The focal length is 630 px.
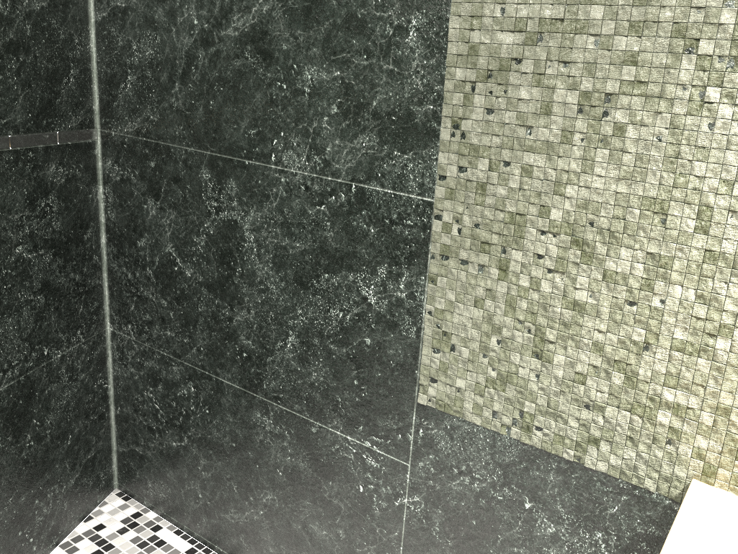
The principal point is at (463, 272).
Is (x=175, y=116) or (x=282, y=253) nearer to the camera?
(x=282, y=253)

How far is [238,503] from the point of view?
161 centimetres

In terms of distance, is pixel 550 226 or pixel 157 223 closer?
pixel 550 226

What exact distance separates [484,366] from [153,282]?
3.20 ft

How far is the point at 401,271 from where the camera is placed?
3.96 feet

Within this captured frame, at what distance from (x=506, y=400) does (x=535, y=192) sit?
38cm

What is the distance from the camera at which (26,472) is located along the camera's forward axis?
4.98 ft

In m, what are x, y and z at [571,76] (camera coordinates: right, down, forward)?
(0.17, -0.30, 0.97)

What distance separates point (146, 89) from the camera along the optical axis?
1495mm

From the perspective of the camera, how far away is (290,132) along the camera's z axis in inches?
50.7

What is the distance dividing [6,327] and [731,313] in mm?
1485

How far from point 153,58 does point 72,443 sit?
40.6 inches

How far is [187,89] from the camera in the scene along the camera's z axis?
1423 millimetres

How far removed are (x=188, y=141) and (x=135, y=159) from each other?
0.70 ft

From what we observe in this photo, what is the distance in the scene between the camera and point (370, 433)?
1.33m

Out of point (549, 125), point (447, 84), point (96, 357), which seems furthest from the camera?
point (96, 357)

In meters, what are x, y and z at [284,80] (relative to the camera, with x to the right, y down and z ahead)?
(-0.36, -0.39, 1.27)

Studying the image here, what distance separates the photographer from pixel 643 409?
101cm

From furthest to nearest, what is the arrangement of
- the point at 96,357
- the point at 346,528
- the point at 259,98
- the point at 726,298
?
the point at 96,357
the point at 346,528
the point at 259,98
the point at 726,298

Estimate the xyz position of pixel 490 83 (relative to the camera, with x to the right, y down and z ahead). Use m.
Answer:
(0.04, -0.31, 1.04)

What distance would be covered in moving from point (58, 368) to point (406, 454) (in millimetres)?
959

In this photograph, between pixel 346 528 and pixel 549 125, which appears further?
pixel 346 528

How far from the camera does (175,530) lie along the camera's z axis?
178cm
